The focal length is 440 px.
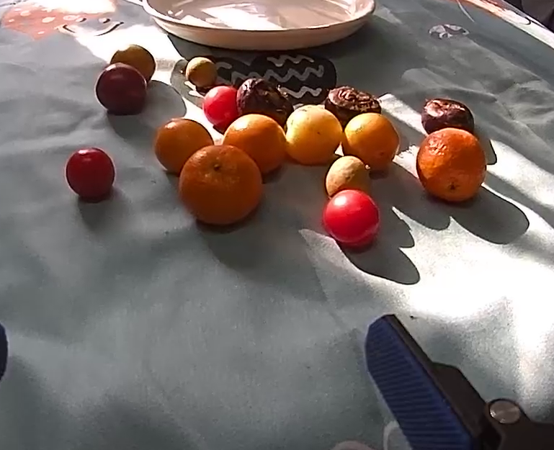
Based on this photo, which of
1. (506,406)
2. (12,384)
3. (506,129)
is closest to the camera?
(506,406)

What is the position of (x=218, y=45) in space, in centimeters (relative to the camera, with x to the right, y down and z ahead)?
(-4.9, -16.4, 37.9)

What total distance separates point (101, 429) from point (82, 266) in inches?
3.86

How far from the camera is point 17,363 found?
6.56 inches

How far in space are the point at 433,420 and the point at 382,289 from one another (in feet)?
0.439

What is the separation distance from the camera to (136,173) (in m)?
0.271

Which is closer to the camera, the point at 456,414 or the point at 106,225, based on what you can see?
the point at 456,414

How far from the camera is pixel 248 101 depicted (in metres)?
0.285

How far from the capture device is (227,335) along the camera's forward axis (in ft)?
0.626

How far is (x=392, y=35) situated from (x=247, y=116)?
0.276m

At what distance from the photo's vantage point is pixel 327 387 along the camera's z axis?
167 mm

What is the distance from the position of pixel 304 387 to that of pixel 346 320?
4.4 centimetres

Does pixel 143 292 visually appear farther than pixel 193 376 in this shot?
Yes

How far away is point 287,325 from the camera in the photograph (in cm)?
19.8

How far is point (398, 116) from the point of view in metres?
0.340

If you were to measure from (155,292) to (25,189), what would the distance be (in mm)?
126

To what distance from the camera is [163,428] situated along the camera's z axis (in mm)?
150

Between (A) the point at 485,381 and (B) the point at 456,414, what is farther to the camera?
(A) the point at 485,381

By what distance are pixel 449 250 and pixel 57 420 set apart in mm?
214

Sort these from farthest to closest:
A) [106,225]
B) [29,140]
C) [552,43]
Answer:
[552,43] → [29,140] → [106,225]

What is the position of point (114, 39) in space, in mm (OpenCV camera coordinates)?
(-168, -198, 419)

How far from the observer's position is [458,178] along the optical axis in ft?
0.809

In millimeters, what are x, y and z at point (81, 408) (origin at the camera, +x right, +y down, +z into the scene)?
(-74, 75, 154)
